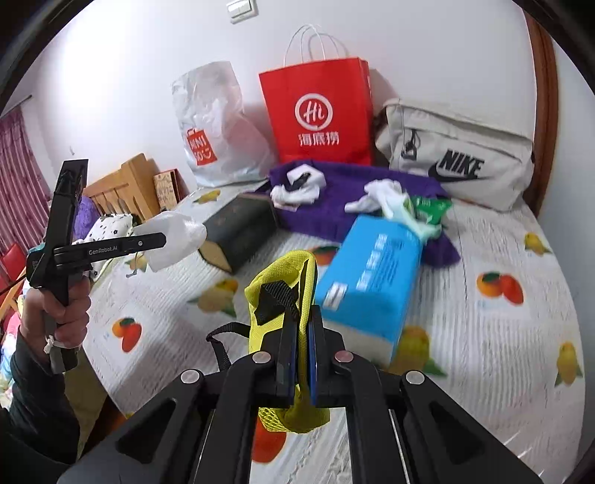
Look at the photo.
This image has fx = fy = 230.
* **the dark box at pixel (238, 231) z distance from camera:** 0.310 m
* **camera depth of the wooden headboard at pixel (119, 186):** 0.916 m
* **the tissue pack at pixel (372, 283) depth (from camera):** 0.201 m
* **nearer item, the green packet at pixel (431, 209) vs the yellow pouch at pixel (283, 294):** the yellow pouch
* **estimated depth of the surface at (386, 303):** 0.184 m
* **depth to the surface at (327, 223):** 0.330 m
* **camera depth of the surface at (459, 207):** 0.360 m
